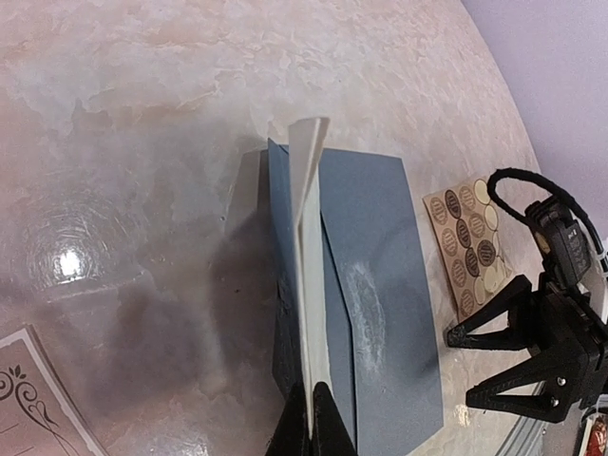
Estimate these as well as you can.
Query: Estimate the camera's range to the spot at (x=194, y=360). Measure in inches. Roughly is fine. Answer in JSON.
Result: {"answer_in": 6}
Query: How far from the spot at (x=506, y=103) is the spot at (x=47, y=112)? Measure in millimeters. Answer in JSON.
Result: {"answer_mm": 599}
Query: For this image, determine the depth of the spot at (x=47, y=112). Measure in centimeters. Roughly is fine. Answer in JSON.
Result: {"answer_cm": 12}
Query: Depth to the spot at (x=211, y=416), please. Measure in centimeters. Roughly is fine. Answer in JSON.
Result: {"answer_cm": 14}
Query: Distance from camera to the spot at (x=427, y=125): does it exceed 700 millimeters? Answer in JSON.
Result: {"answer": false}
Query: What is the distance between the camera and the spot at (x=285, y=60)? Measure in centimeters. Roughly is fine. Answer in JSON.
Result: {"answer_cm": 21}
